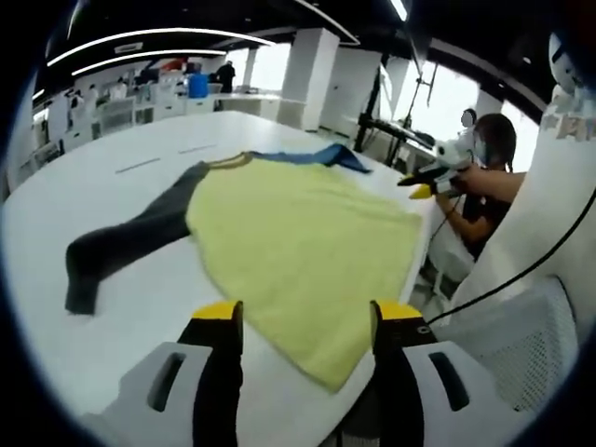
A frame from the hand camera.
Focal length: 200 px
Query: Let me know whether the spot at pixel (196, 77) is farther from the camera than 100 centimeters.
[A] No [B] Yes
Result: B
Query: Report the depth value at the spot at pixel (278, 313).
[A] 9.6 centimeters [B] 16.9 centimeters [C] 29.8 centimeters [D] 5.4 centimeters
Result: B
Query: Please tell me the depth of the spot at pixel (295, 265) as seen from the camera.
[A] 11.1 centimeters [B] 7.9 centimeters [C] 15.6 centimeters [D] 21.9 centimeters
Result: D
